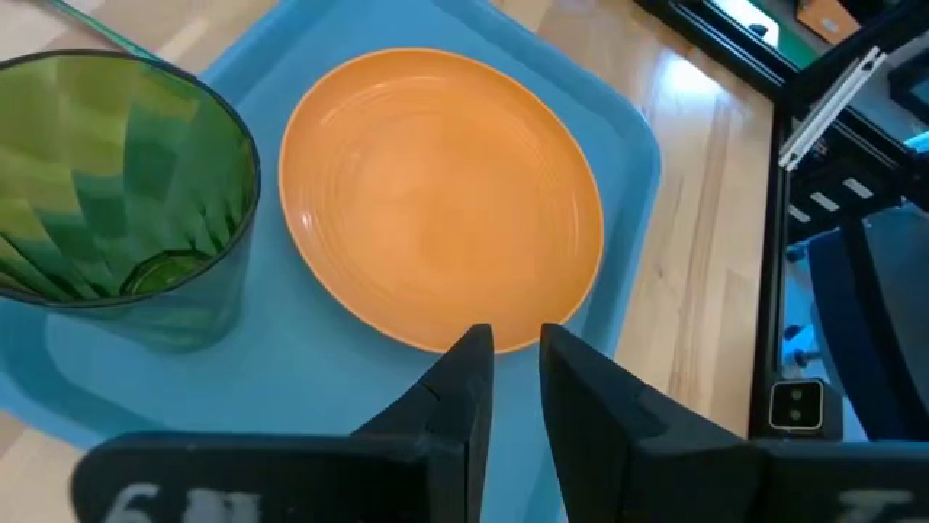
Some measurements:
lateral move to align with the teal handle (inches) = 10.4 left
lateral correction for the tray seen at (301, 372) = left
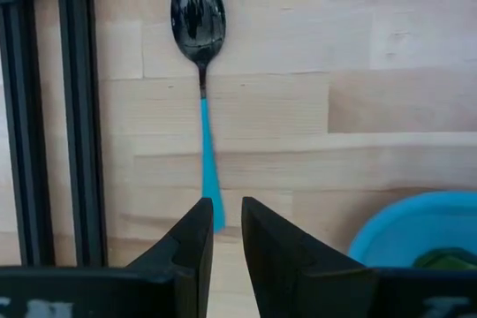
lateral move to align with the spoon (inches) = 0.4 left
